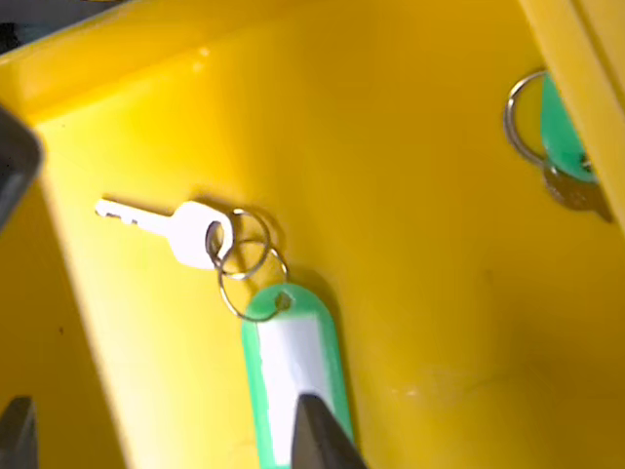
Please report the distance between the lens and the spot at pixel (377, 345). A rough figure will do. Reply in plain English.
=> The distance from the camera to the spot at pixel (377, 345) is 184 millimeters.
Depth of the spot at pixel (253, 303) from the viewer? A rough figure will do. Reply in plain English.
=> Along the camera's viewing axis, the spot at pixel (253, 303) is 180 millimeters out.
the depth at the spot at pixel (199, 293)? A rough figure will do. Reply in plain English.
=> The camera is separated from the spot at pixel (199, 293) by 179 millimeters.
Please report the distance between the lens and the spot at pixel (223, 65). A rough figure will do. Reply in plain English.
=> Along the camera's viewing axis, the spot at pixel (223, 65) is 172 millimeters out.
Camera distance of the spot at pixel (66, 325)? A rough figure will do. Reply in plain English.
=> The spot at pixel (66, 325) has a depth from the camera of 177 millimeters.
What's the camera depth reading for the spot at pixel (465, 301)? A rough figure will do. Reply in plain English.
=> The spot at pixel (465, 301) sits 185 millimeters from the camera.
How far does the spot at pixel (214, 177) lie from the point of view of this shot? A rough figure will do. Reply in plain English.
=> The distance from the camera to the spot at pixel (214, 177) is 175 millimeters.
